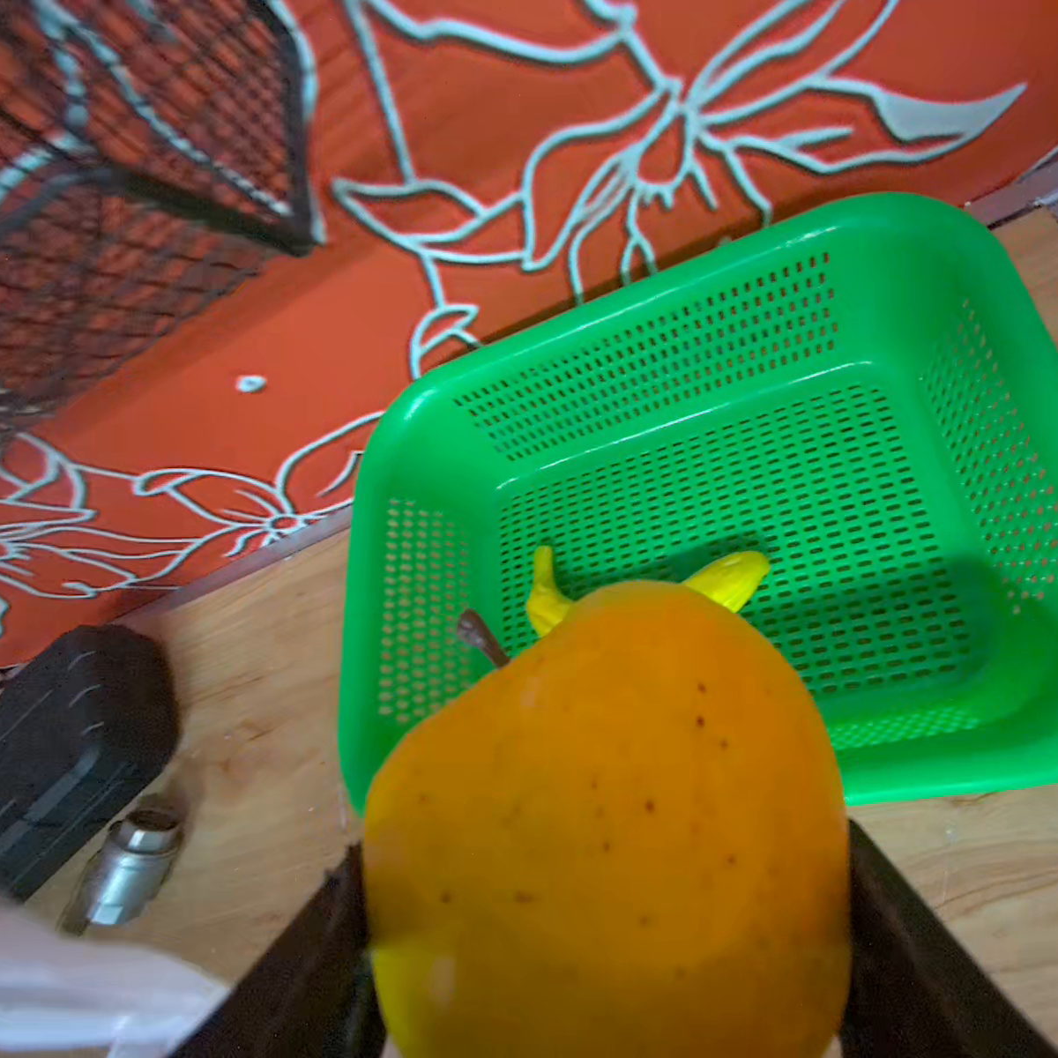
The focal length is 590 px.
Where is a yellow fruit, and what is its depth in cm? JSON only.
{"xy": [607, 843], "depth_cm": 7.0}
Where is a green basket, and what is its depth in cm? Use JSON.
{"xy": [818, 398], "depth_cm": 38.3}
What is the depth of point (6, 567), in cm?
52.0
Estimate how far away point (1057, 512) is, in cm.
24.3
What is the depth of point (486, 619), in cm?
42.4
